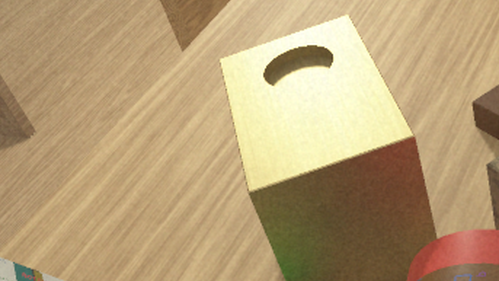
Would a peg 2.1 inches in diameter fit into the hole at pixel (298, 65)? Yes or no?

No.

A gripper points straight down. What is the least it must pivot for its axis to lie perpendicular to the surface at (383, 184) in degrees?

90

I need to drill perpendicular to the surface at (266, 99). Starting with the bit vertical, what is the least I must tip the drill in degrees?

0

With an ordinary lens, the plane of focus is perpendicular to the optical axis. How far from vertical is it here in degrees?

35

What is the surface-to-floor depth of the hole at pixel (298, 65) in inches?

0.2

